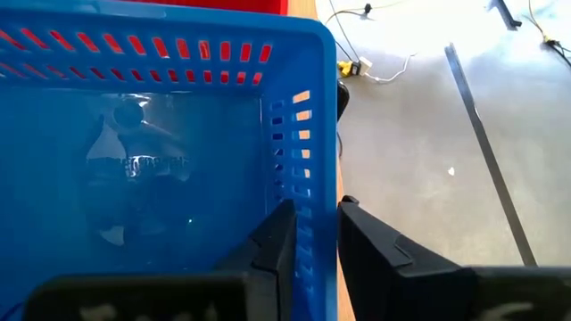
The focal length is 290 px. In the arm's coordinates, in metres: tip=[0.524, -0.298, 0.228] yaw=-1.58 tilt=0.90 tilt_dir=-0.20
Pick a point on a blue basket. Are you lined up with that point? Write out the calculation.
Blue basket: pixel (230, 69)
Spot straight below the gripper: (321, 210)
Offset right in the picture ≈ -0.041 m
Offset up in the picture ≈ 0.067 m
Picture right, in the arm's axes = (cos(yaw), sin(yaw)) = (cos(-1.58), sin(-1.58)) = (-0.009, -1.000)
Picture up, in the arm's axes = (-sin(yaw), cos(yaw)) = (1.000, -0.009)
Move = offset right × picture right + offset up × picture up = -0.041 × (-0.009, -1.000) + 0.067 × (1.000, -0.009) = (0.067, 0.040) m
New position = tip + move = (0.524, -0.298) + (0.067, 0.040) = (0.591, -0.258) m
Length of the move = √(0.067² + 0.040²) = 0.078 m
Lined up (within 0.02 m)? 0.078 ≥ 0.02, so no
